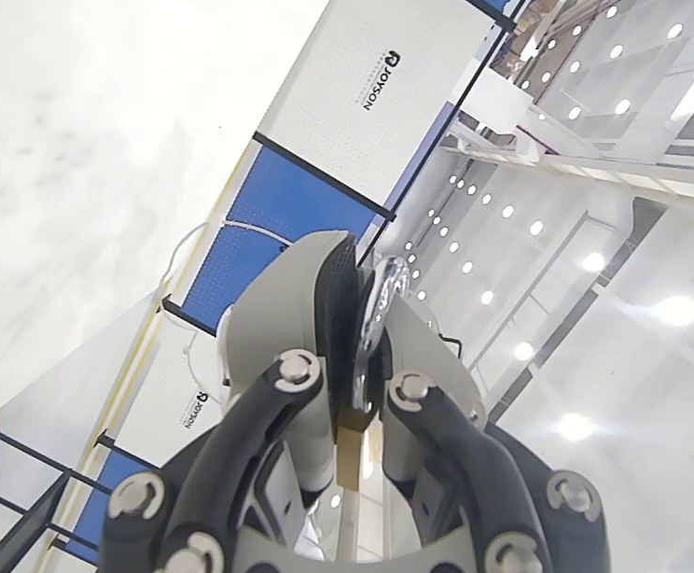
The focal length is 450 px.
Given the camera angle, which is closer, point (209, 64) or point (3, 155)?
point (3, 155)

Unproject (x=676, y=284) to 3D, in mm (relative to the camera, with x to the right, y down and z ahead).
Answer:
(4443, -27, 5716)

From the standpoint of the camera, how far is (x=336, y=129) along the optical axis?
3.104m

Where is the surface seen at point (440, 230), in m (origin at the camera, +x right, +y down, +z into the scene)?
(2.071, -1.226, 9.766)

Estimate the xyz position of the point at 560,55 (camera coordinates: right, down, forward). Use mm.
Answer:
(4329, -4696, 8654)

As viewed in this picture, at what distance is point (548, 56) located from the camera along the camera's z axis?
8.679 meters

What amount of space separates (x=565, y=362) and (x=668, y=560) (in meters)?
2.773

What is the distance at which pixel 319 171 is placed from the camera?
315.3 cm

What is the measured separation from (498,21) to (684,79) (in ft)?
18.374

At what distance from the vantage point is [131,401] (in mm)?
4076

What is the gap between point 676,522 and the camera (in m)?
4.868

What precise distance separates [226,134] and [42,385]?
237.3 cm

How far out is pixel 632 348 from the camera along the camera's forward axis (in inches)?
232.24

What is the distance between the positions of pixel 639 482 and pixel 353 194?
5219mm

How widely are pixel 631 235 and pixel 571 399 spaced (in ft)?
8.941

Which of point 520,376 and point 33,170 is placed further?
point 520,376

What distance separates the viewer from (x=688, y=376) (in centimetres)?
521.3

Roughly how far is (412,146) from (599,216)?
215.06 inches

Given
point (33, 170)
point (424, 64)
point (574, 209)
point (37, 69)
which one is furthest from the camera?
point (574, 209)

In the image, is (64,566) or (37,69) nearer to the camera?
(37,69)

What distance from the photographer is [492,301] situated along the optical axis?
27.507 feet

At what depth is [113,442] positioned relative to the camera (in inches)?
165.86

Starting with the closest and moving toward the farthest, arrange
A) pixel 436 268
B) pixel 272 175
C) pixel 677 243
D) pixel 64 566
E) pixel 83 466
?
pixel 272 175, pixel 83 466, pixel 64 566, pixel 677 243, pixel 436 268
